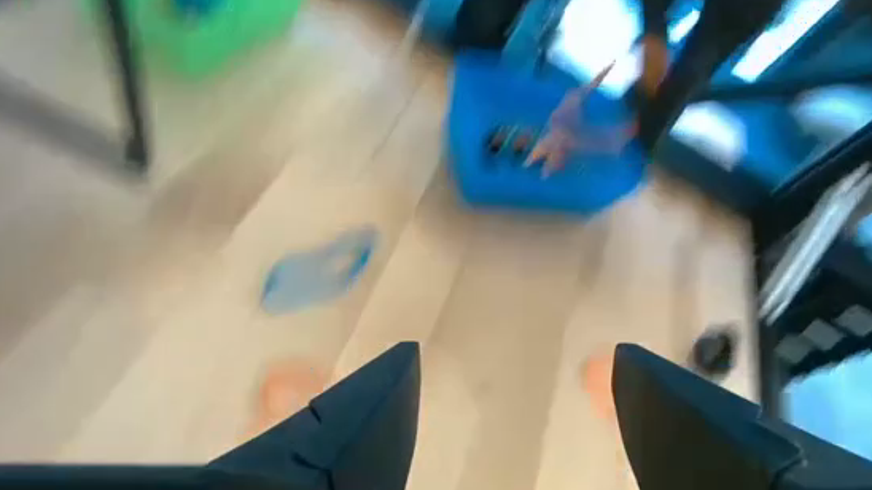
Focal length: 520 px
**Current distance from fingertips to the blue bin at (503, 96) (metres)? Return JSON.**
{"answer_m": 0.374}

